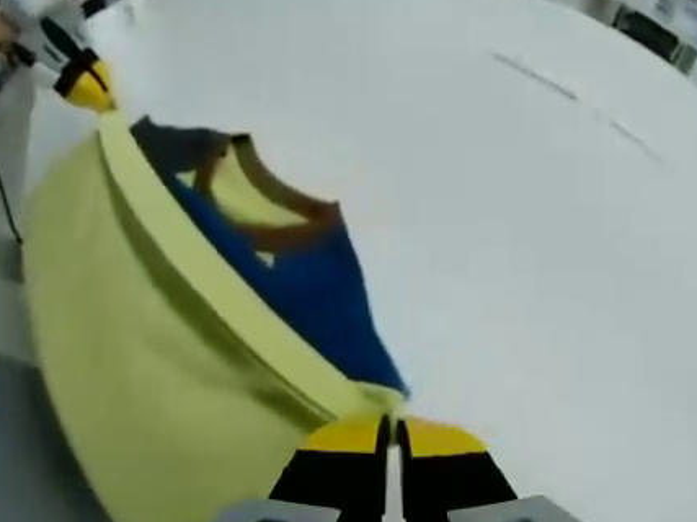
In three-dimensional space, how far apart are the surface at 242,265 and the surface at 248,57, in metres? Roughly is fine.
0.32 metres
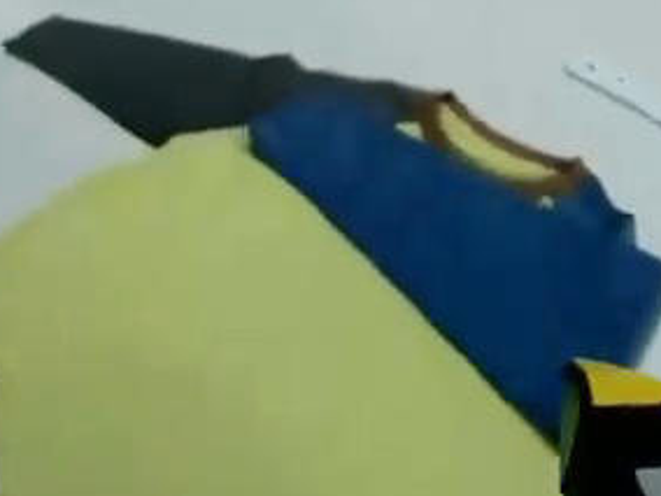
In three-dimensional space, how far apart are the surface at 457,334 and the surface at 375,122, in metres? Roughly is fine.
0.18 metres
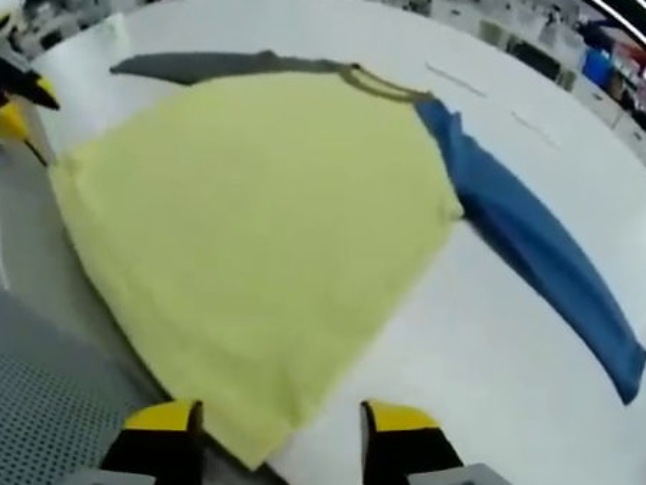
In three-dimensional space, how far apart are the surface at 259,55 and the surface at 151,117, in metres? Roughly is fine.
0.23 metres
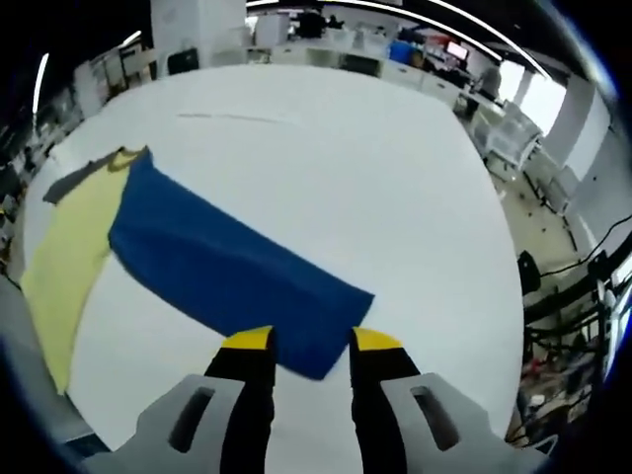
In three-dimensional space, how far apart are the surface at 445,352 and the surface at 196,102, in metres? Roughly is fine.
0.71 metres
